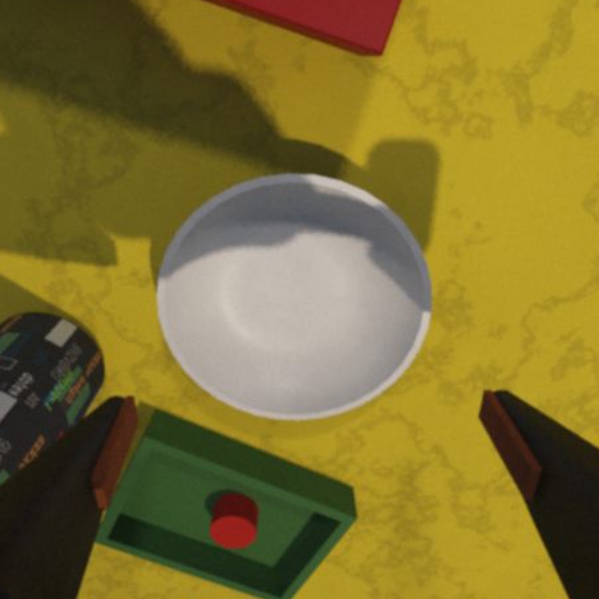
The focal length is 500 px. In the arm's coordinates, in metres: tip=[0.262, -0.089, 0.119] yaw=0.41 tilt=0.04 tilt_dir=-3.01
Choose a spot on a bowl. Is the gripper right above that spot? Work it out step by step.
Bowl: pixel (294, 296)
Where the gripper would land: (306, 308)
Error right in the image ≈ -0.006 m
Error up in the image ≈ 0.006 m
Image right, in the arm's axes = (cos(yaw), sin(yaw)) = (cos(0.41), sin(0.41)) = (0.917, 0.399)
Image up, in the arm's axes = (-sin(yaw), cos(yaw)) = (-0.399, 0.917)
Move = error right · image right + error up · image up = -0.006 · (0.917, 0.399) + 0.006 · (-0.399, 0.917) = (-0.008, 0.003) m
New position = tip + move = (0.262, -0.089) + (-0.008, 0.003) = (0.254, -0.086) m
Distance to move = √((-0.008)² + 0.003²) = 0.009 m
Lined up (within 0.02 m)? 0.009 < 0.02, so yes
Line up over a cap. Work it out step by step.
Cap: pixel (234, 521)
Where the gripper would land: (306, 308)
Error right in the image ≈ -0.036 m
Error up in the image ≈ -0.114 m
Image right, in the arm's axes = (cos(yaw), sin(yaw)) = (cos(0.41), sin(0.41)) = (0.917, 0.399)
Image up, in the arm's axes = (-sin(yaw), cos(yaw)) = (-0.399, 0.917)
Move = error right · image right + error up · image up = -0.036 · (0.917, 0.399) + (-0.114) · (-0.399, 0.917) = (0.012, -0.119) m
New position = tip + move = (0.262, -0.089) + (0.012, -0.119) = (0.274, -0.208) m
Distance to move = √(0.012² + (-0.119)²) = 0.120 m
Lined up already (within 0.02 m)? 0.120 ≥ 0.02, so no
